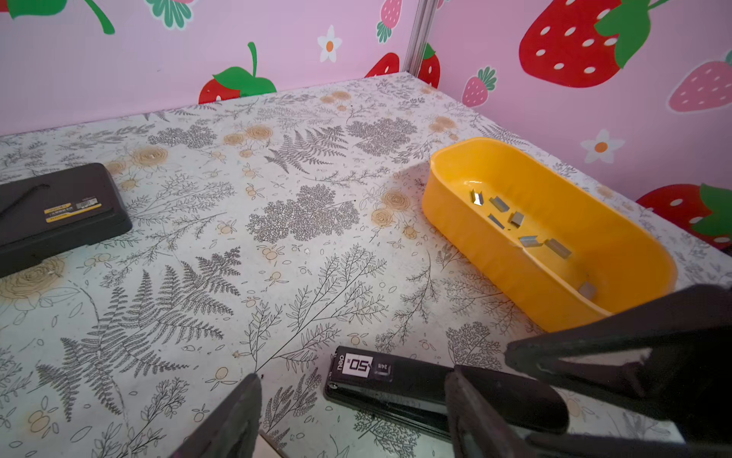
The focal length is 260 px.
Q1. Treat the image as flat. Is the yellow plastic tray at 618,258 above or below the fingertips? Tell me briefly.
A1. In the image, the yellow plastic tray at 618,258 is above the fingertips.

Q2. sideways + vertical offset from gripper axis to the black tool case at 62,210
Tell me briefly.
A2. The offset is 26.6 centimeters left and 0.6 centimeters up.

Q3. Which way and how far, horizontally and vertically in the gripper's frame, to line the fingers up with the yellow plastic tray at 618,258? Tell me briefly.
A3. Move the gripper 30.5 centimeters right and 6.1 centimeters down.

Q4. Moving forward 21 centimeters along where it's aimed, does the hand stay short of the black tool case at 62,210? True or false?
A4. False

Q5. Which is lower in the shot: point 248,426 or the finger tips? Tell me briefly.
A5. In the shot, point 248,426 appears lower than the finger tips.

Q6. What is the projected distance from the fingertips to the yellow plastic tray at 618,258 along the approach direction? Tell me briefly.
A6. Roughly 18.8 centimeters ahead of the tips.

